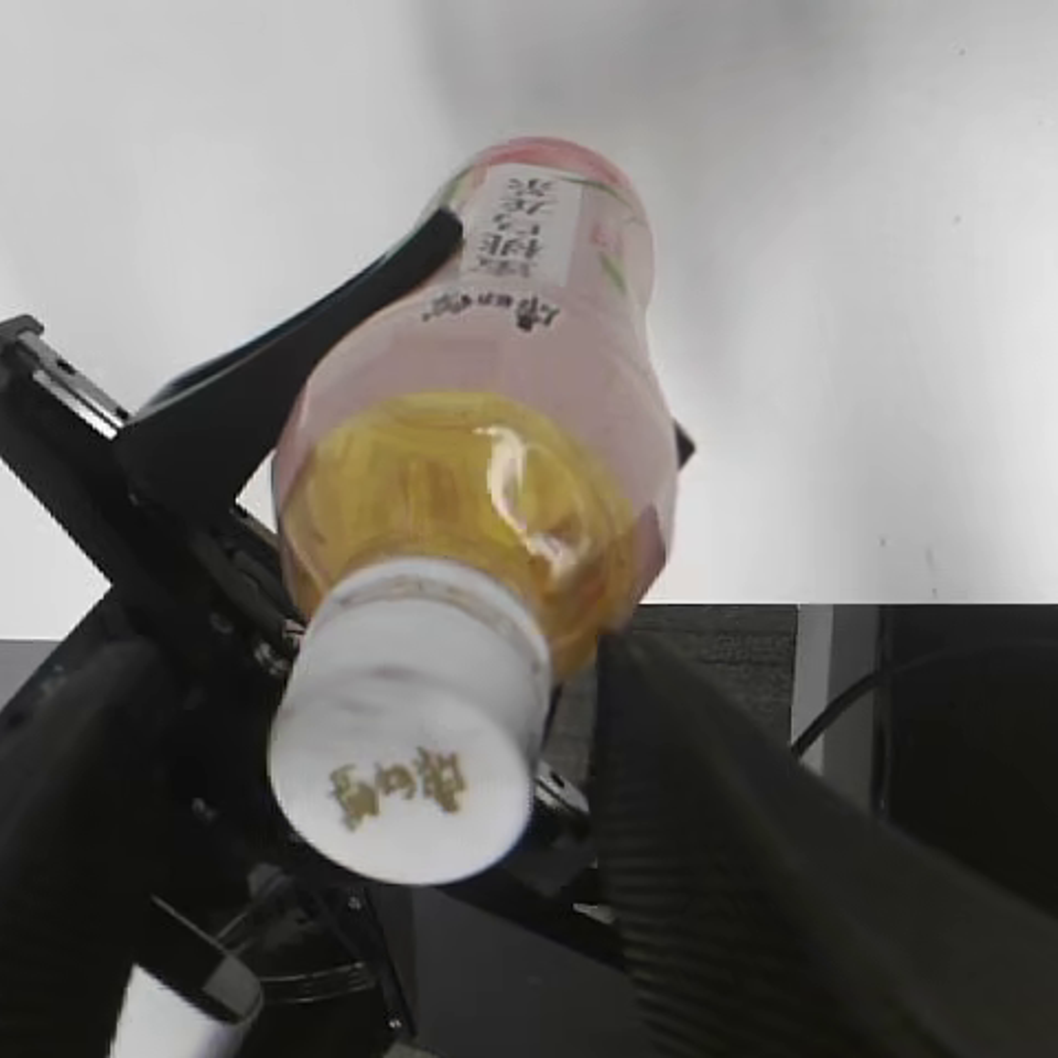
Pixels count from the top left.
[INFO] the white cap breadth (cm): 3
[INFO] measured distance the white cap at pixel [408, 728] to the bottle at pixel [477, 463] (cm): 4
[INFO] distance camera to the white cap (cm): 11
